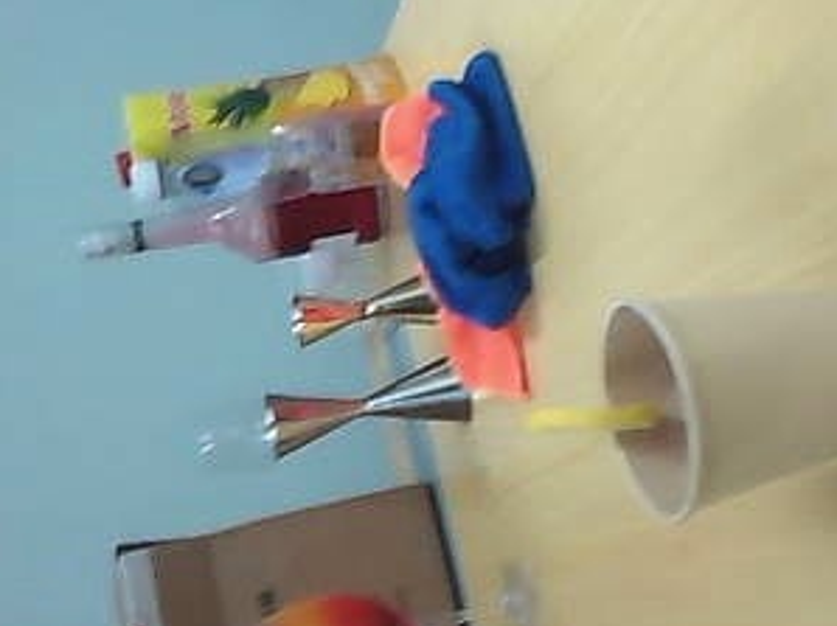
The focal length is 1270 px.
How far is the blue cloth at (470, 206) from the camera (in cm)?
83.2
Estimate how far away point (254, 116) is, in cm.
105.1
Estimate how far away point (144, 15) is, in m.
2.259
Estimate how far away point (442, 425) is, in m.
1.156
